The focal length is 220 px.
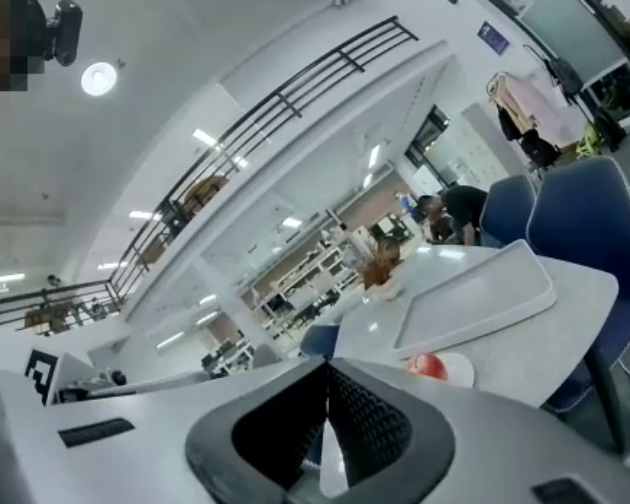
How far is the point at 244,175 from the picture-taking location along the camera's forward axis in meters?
2.985

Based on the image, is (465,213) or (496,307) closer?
(496,307)

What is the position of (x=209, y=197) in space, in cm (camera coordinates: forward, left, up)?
(361.7, 186.4, 95.1)

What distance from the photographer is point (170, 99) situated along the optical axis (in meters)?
3.090

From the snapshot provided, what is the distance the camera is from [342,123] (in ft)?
9.239

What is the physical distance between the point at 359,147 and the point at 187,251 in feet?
12.828

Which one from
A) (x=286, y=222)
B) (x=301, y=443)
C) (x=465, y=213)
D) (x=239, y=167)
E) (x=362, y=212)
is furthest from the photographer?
(x=362, y=212)

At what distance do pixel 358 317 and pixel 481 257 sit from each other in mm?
610

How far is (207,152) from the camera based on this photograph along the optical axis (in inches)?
130.06

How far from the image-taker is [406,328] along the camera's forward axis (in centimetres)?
57.5

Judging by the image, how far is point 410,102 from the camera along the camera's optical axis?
395.8cm

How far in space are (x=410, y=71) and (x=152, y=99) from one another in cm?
428.2

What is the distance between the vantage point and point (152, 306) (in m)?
3.615

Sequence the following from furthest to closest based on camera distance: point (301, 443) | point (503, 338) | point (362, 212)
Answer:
point (362, 212) > point (503, 338) > point (301, 443)

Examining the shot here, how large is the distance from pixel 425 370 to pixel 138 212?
24.468 ft

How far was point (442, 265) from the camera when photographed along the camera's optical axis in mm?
794

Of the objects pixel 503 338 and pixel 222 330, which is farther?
pixel 222 330

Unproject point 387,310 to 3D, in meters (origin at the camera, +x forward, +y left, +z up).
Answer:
(0.842, -0.292, -0.239)

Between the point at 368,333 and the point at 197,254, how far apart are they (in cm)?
324.6

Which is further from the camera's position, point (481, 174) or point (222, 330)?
point (222, 330)

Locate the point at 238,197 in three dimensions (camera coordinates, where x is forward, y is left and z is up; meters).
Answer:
(3.096, 1.131, 0.795)

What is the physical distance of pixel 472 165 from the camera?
3.551 m

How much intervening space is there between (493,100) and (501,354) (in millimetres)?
3714
